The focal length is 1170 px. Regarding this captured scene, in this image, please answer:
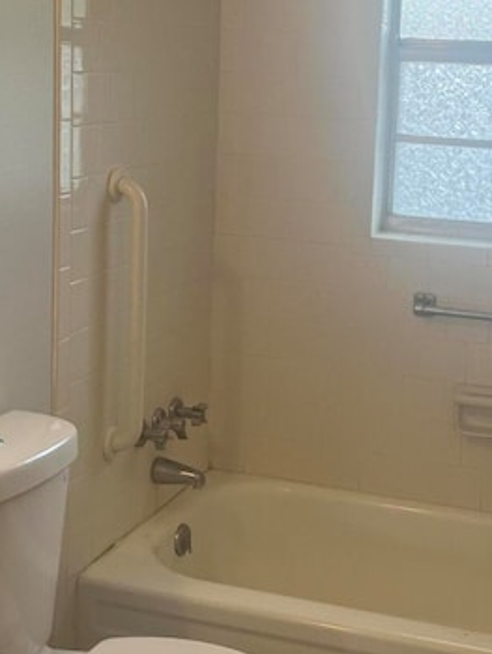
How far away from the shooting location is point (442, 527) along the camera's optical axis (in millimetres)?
3126

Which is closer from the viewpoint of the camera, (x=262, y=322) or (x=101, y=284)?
(x=101, y=284)

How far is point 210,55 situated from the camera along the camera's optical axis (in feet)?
10.1

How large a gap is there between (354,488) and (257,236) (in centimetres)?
74

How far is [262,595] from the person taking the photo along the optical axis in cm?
270

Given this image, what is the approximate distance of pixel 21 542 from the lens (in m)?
2.06

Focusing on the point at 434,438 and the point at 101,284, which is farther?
the point at 434,438

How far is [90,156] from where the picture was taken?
2546 mm

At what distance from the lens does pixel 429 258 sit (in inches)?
120

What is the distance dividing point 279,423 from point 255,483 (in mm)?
178

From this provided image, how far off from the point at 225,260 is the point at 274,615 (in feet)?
3.40

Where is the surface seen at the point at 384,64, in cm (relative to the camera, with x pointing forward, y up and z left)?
(302, 69, -37)

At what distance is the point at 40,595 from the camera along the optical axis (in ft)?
7.08

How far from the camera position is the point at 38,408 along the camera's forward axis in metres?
2.48

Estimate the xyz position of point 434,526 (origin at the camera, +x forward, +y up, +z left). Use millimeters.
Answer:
(3133, -527, -505)

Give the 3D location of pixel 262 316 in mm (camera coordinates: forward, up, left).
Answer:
(3239, 31, -48)

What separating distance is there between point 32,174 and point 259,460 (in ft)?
4.26

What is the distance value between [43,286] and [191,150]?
762 millimetres

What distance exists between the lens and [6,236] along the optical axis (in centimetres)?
228

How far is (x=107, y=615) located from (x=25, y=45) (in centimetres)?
130
